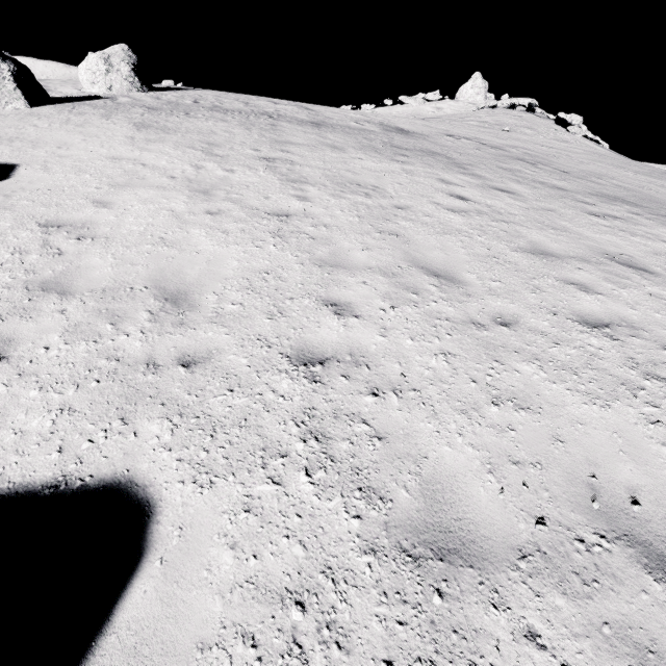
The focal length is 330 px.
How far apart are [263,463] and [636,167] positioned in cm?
2280

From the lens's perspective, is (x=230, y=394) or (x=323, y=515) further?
(x=230, y=394)

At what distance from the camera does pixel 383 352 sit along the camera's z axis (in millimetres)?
4090

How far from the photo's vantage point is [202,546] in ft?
8.16

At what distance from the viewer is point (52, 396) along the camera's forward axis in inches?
134

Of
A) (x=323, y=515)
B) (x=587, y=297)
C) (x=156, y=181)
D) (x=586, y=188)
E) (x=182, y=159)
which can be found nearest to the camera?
(x=323, y=515)

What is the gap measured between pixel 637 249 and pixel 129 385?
9783 mm

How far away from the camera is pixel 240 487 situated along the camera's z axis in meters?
2.82

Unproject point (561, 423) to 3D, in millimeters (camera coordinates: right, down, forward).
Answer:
(2367, 933, 3451)

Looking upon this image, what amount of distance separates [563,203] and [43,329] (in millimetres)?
11843

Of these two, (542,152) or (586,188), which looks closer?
(586,188)

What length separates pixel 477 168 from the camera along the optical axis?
451 inches

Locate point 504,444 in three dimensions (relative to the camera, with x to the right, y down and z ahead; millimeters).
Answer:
(1662, 1086, 3232)

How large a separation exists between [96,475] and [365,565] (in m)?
2.35

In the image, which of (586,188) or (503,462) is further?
(586,188)

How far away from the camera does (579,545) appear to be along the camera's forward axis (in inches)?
103

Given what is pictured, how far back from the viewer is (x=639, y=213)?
937 cm

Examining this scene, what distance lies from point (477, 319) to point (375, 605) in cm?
360

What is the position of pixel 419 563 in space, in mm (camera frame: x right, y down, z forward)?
(644, 1709, 2469)

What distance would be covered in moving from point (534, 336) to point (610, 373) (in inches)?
35.6

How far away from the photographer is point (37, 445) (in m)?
3.02

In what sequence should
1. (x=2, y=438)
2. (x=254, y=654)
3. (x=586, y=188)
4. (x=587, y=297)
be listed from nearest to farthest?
(x=254, y=654), (x=2, y=438), (x=587, y=297), (x=586, y=188)

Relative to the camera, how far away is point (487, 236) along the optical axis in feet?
22.4
